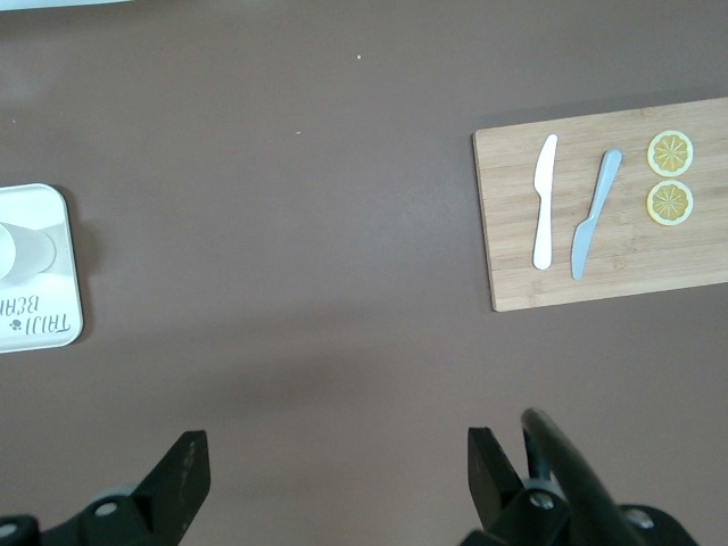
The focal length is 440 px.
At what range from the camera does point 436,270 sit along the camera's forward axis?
0.59 metres

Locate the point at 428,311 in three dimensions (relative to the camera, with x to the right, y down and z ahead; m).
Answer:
(0.082, 0.049, 0.591)

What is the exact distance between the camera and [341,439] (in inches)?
23.66

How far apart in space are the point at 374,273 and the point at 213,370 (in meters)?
0.26

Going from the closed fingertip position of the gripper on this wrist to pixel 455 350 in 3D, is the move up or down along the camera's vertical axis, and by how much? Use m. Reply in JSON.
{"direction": "down", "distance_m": 0.043}

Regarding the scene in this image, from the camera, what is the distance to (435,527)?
604 mm

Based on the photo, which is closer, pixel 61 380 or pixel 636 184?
pixel 636 184

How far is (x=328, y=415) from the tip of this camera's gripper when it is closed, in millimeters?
457

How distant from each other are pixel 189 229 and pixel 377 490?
439 millimetres

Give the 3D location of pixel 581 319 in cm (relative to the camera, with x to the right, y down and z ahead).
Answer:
(28.8, 5.9, 58.8)

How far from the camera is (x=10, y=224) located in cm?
53.4

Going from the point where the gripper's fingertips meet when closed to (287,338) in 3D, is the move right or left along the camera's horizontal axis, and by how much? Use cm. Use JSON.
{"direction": "left", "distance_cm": 9.7}

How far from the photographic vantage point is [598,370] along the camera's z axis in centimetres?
59.0

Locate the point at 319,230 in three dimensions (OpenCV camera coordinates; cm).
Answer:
(-6.4, -5.9, 58.8)

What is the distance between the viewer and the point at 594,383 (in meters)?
0.59

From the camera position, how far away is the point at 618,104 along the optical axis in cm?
57.3

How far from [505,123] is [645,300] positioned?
0.30m

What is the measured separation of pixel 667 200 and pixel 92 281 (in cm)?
77.2

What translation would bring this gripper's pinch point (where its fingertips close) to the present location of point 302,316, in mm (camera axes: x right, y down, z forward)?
(-76, -3, 430)

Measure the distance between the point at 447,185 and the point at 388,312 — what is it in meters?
0.18

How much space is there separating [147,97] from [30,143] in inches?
6.78

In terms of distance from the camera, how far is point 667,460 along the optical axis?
595mm

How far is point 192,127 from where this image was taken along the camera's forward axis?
1.915 feet
